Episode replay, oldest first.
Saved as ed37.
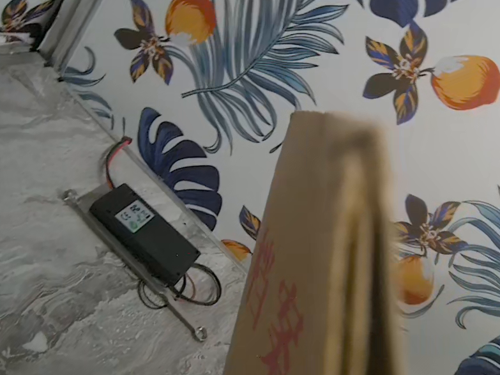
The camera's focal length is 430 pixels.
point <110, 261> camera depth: 22.0 inches
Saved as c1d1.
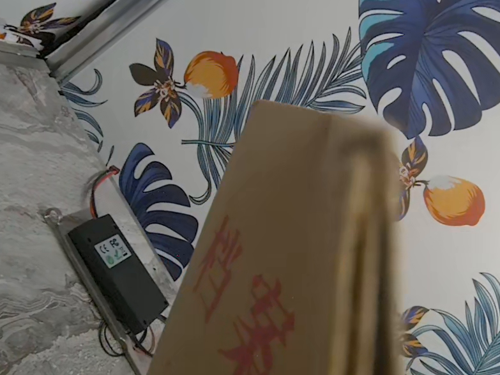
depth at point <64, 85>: 30.6 inches
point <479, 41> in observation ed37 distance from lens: 20.6 inches
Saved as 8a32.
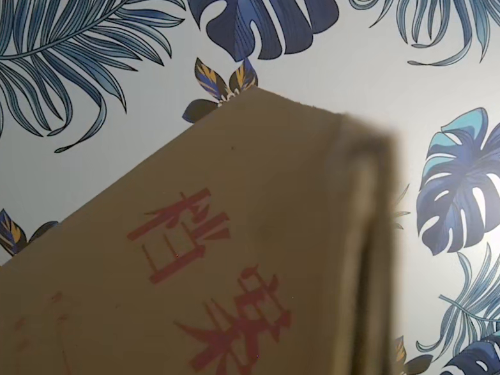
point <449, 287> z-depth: 25.4 inches
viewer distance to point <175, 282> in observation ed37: 22.6 inches
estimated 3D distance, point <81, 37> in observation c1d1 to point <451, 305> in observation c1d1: 27.4 inches
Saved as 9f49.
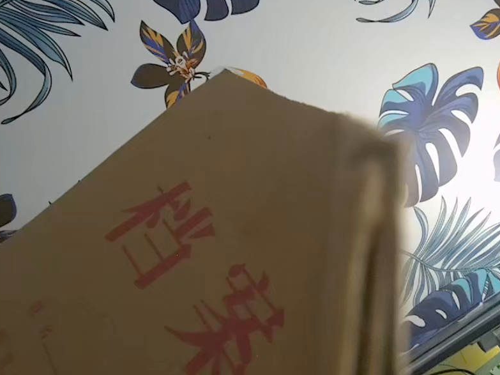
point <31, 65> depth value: 23.7 inches
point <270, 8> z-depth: 23.1 inches
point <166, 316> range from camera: 5.4 inches
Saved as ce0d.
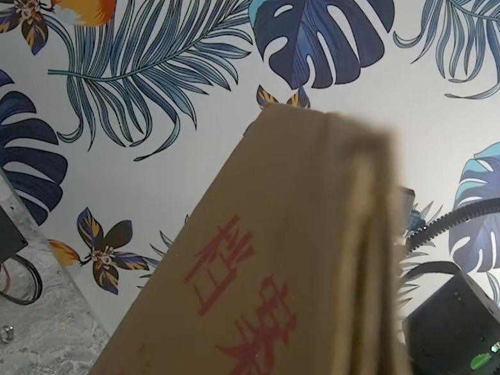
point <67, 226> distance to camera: 29.0 inches
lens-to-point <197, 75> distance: 26.4 inches
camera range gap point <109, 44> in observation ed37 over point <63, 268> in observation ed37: 9.4 inches
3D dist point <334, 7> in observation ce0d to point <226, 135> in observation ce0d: 9.5 inches
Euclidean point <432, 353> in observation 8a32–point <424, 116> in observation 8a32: 14.7 inches
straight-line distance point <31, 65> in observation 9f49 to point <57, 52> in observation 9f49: 1.4 inches
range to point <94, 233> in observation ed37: 22.5 inches
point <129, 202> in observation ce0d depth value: 28.2 inches
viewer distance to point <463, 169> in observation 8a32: 23.8 inches
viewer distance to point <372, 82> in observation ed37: 23.4 inches
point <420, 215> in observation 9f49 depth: 26.5 inches
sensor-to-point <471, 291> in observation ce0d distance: 11.2 inches
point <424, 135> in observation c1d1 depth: 23.6 inches
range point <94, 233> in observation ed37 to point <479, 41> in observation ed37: 21.3 inches
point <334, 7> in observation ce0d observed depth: 24.8 inches
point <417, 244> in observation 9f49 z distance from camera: 27.0 inches
